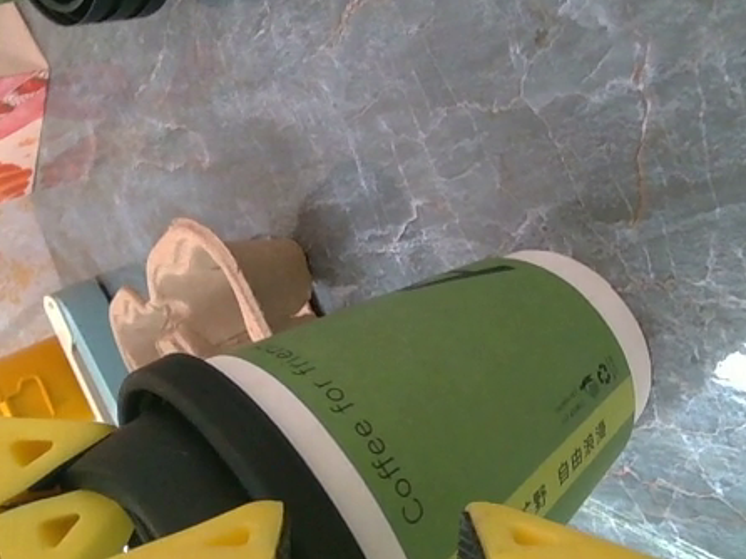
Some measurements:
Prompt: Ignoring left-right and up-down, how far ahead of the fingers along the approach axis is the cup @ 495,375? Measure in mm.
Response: 39

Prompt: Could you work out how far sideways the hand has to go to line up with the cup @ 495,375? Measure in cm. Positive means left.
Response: -2.1

